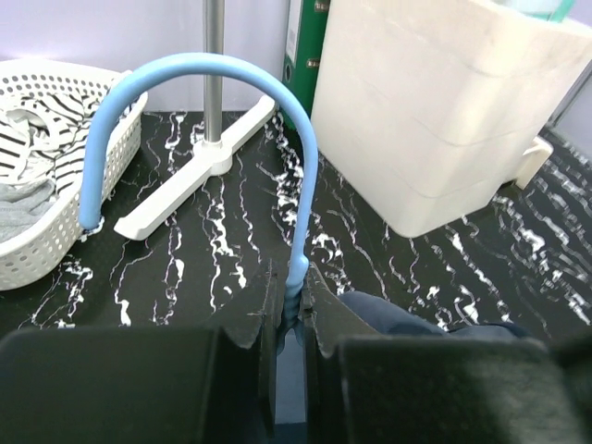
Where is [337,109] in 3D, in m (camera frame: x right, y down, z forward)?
(0.058, -0.170, 0.528)

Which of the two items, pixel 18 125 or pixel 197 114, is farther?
pixel 197 114

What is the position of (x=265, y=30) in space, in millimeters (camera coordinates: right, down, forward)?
(-50, -311, 570)

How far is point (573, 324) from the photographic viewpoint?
43.2 centimetres

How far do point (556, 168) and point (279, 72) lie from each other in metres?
0.54

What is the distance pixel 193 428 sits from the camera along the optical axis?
0.04 metres

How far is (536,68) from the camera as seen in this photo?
34.9cm

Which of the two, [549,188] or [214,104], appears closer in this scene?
[214,104]

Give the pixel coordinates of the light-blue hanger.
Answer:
[204,69]

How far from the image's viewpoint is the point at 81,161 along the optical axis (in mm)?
460

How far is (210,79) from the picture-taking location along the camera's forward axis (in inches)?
17.37

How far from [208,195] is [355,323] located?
441 millimetres

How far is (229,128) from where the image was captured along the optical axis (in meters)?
0.57

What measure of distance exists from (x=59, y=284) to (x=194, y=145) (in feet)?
0.82

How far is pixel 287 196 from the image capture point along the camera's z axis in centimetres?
52.0

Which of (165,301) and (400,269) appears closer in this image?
(165,301)

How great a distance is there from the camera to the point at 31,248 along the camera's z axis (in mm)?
339

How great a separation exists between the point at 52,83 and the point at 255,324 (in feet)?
2.01
